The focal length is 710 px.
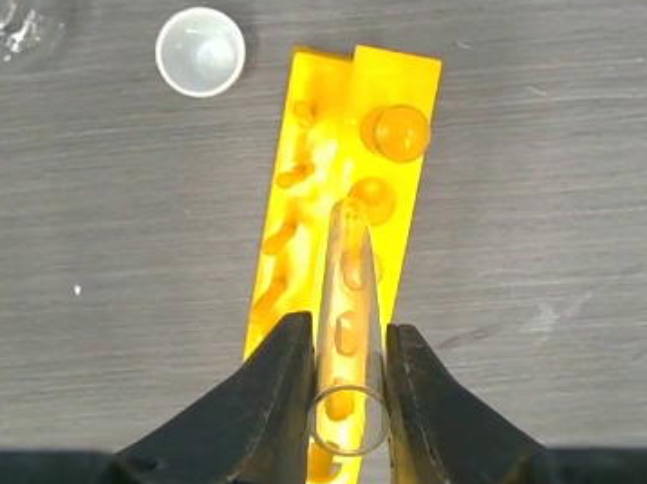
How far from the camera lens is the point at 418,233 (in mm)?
409

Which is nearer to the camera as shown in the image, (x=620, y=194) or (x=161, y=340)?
(x=620, y=194)

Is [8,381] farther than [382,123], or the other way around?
[8,381]

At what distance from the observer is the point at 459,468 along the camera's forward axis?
7.2 cm

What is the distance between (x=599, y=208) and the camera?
15.75 inches

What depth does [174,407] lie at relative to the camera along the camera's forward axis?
1.423ft

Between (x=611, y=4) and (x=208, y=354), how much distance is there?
30.6cm

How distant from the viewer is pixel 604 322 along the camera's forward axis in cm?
40.8

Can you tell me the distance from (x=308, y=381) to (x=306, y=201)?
0.272 metres

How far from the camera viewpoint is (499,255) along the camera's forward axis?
16.04 inches

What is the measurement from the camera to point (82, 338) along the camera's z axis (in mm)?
432

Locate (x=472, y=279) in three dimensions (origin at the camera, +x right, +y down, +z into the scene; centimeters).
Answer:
(8.8, 2.2, 41.0)

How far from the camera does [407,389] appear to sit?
10.2 centimetres

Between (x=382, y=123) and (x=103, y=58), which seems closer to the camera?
(x=382, y=123)

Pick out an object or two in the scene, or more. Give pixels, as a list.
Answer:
- clear tube (351, 255)

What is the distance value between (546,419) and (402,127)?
0.706ft

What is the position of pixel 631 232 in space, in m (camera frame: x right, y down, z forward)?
(0.179, -0.006, 0.400)

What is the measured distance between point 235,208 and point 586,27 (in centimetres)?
22.3
